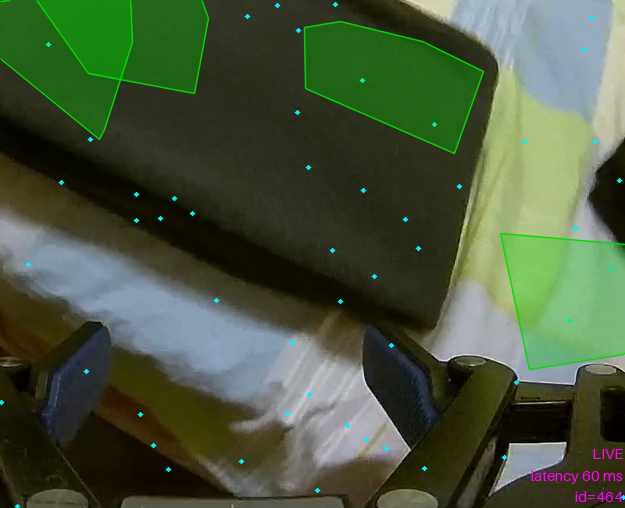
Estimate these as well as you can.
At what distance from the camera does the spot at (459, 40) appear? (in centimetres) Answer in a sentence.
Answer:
It's 32 cm away.
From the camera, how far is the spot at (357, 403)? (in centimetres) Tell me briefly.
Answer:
Somewhere near 29 cm.
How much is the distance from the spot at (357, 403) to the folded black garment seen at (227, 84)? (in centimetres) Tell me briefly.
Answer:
17 cm or so.
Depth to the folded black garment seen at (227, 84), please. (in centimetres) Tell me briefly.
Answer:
Close to 29 cm.
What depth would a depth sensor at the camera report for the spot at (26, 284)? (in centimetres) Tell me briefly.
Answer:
Close to 30 cm.
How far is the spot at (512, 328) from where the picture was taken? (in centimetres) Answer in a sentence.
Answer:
Its depth is about 32 cm.
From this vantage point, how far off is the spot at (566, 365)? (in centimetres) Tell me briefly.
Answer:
32 cm from the camera.
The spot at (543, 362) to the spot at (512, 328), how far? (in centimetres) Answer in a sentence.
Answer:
That's roughly 3 cm.
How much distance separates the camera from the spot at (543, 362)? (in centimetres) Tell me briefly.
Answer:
Around 32 cm.
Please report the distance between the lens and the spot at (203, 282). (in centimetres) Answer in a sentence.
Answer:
The camera is 30 cm from the spot at (203, 282).
